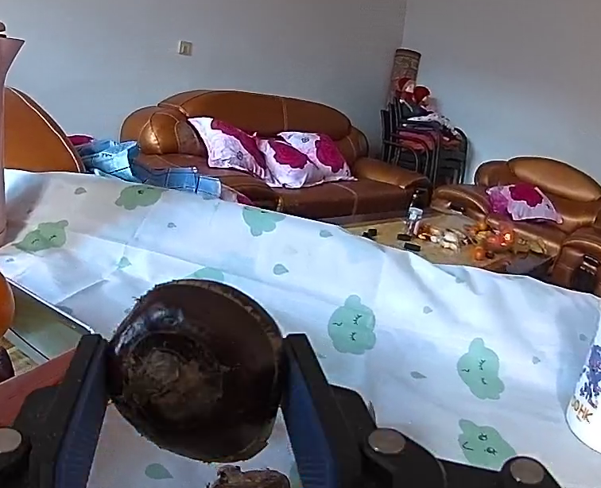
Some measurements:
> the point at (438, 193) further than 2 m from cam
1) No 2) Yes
2
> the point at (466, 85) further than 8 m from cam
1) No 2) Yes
1
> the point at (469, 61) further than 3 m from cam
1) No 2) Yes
2
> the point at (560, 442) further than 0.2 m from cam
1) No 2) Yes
2
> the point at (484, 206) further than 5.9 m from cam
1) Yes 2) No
2
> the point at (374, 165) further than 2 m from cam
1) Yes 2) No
1
